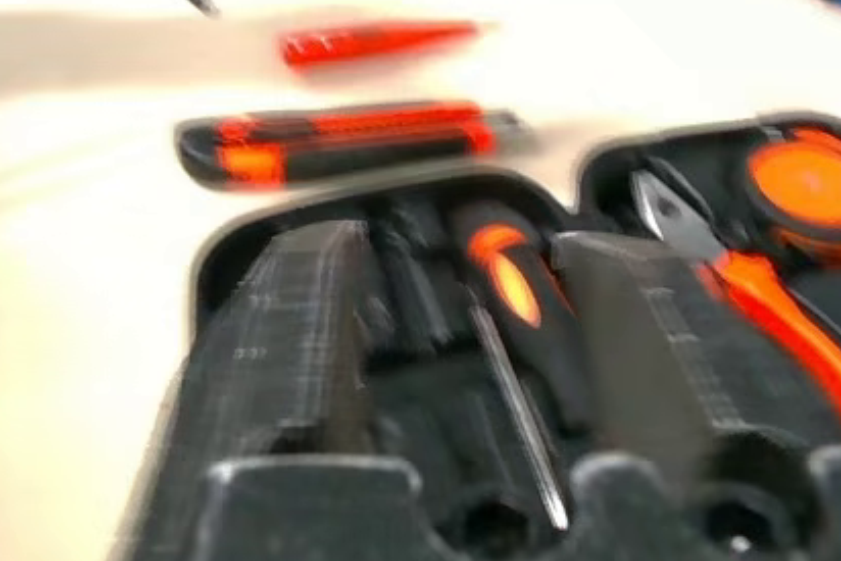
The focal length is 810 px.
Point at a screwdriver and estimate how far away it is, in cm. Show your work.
Pixel: (252, 149)
Opposite edges: (180, 156), (525, 131)
Size in the image = √((525 − 180)² + (156 − 131)²) = 346 px
Real size ≈ 13.8 cm
Depth = focal length × real size ÷ size in the image = 810 × 13.8 ÷ 346 = 32.3 cm
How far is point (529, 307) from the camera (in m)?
0.250
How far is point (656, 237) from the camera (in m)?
0.274
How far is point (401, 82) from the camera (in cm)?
35.7
